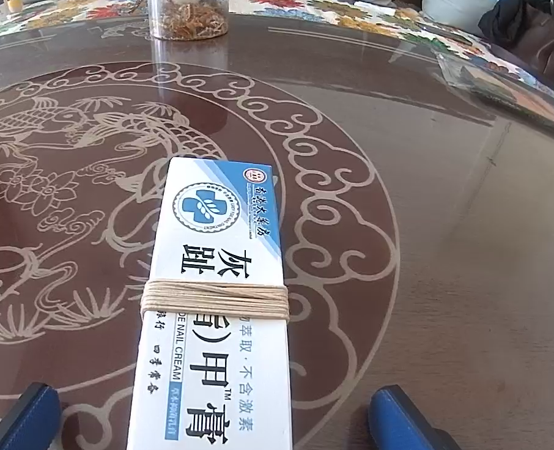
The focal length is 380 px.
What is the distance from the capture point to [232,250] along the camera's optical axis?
11.9 cm

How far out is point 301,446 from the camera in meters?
0.101

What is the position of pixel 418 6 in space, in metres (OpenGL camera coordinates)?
(0.519, 0.769, -1.090)

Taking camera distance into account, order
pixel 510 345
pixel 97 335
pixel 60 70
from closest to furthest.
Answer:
pixel 97 335
pixel 510 345
pixel 60 70

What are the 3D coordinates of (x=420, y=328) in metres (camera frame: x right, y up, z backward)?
(0.058, -0.038, -0.138)

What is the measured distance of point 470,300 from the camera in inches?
6.00

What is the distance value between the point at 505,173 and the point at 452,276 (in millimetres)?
134

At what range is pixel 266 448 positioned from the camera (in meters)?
0.079

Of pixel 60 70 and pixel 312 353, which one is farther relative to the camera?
pixel 60 70

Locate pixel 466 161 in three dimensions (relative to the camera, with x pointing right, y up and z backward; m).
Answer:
(0.133, 0.047, -0.238)

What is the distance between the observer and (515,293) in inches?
6.32

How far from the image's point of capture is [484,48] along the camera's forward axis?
0.899 m

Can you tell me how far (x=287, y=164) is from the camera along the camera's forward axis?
19.8 centimetres

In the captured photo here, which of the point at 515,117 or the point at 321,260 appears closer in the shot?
the point at 321,260

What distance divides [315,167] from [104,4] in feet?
2.856

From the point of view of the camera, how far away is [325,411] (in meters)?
0.111

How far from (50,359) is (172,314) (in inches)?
2.11

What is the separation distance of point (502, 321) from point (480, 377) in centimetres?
3.5

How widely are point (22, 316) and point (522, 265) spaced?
0.240m

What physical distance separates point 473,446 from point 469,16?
1285 mm

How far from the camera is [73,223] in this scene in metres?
0.152

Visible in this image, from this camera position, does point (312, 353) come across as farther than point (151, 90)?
No

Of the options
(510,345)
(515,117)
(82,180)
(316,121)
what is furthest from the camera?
(515,117)
